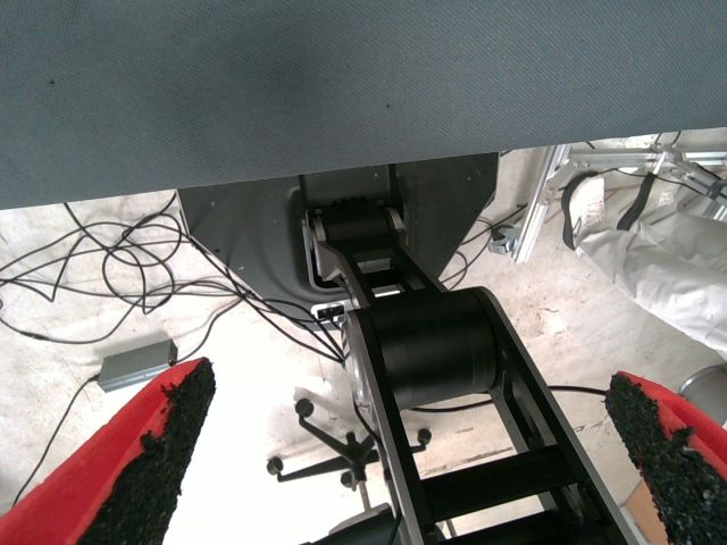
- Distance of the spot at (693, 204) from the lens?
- roughly 53.9 inches
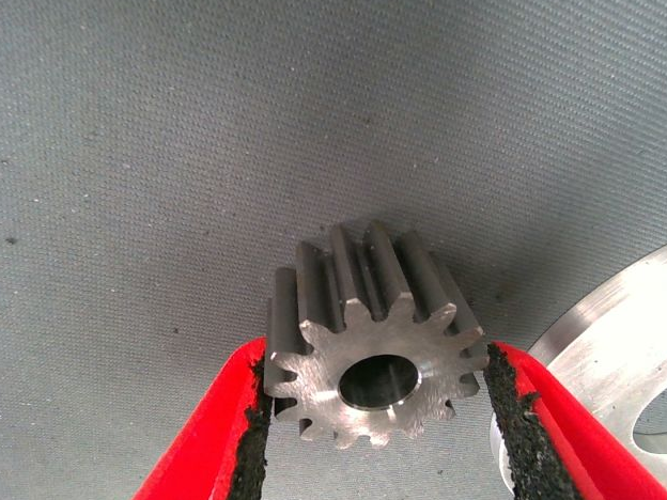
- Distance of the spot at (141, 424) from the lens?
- roughly 4.4 inches
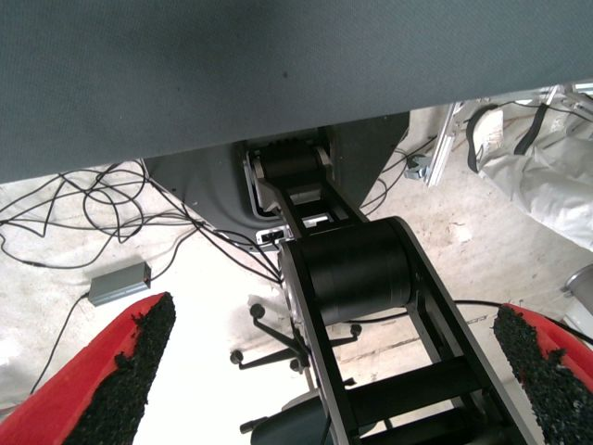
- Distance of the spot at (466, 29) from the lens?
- roughly 5.3 inches
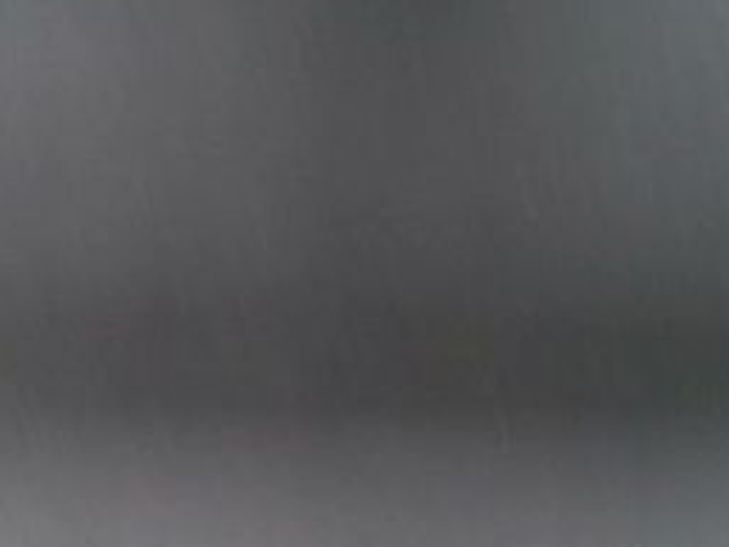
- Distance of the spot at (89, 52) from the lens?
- roughly 4.5 inches
